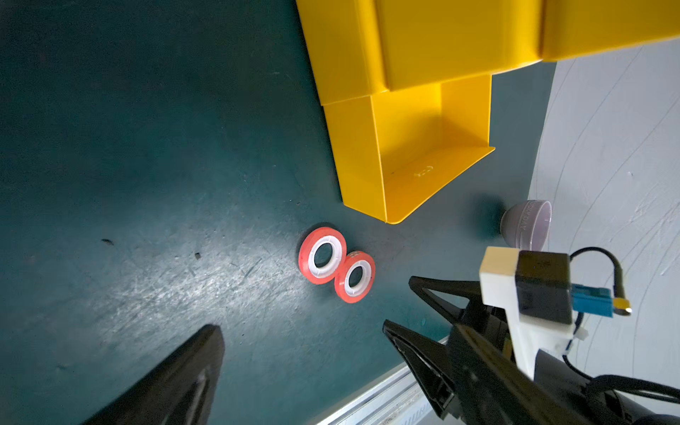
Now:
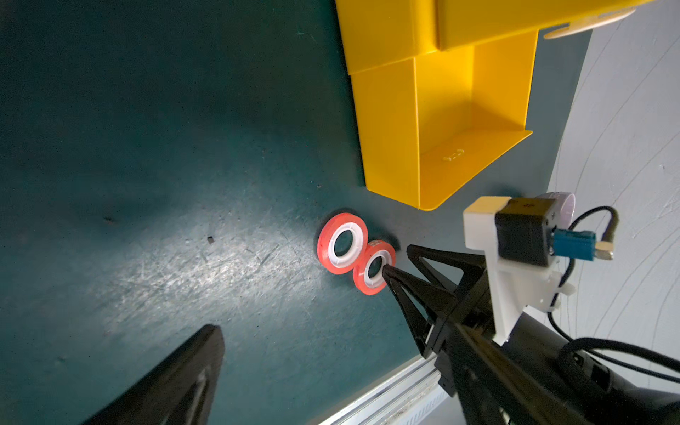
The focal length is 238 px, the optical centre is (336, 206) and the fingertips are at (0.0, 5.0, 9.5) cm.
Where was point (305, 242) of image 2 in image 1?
[287, 255]
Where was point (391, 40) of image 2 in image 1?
[352, 79]
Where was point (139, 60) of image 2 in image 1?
[134, 105]
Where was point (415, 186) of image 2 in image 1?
[381, 203]
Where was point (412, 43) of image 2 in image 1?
[367, 84]
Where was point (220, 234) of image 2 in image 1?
[207, 250]
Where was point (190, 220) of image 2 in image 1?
[179, 239]
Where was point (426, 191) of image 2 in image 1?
[392, 207]
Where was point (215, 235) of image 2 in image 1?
[201, 251]
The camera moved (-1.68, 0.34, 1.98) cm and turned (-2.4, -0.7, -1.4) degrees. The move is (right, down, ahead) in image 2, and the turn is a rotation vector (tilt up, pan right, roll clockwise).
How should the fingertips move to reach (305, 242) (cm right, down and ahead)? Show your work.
In image 1: (287, 255)
Lens distortion: small
With the camera's turn undone = (287, 255) rotated by (2.4, 0.7, 1.4) degrees = (289, 243)
Disparity in x = 289 - 305 = -16 px
Pixels from centre = 289 - 336 = -47 px
Depth = (focal length * move right - pixels from centre * move ahead) / disparity = (238 * (-1.68) - (-47) * 1.98) / (-16) = (-399.84 - (-93.06)) / (-16) = -306.78 / (-16) = 19.2 cm
Right of the camera ≈ -2.5 cm
Down from the camera ≈ 2.7 cm
Offset = (right, down, depth) - fingertips = (-2.5, 2.7, 19.2) - (0.0, 5.0, 9.5) = (-2.5, -2.3, 9.7) cm
Between the fingers? no
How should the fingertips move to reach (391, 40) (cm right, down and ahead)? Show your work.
In image 1: (352, 79)
Lens distortion: small
With the camera's turn undone = (352, 79) rotated by (2.4, 0.7, 1.4) degrees = (359, 66)
Disparity in x = 359 - 391 = -32 px
Pixels from centre = 359 - 336 = 23 px
Depth = (focal length * move right - pixels from centre * move ahead) / disparity = (238 * (-1.68) - 23 * 1.98) / (-32) = (-399.84 - 45.54) / (-32) = -445.38 / (-32) = 13.9 cm
Right of the camera ≈ 3.2 cm
Down from the camera ≈ -9.1 cm
Offset = (right, down, depth) - fingertips = (3.2, -9.1, 13.9) - (0.0, 5.0, 9.5) = (3.2, -14.1, 4.4) cm
Between the fingers? no
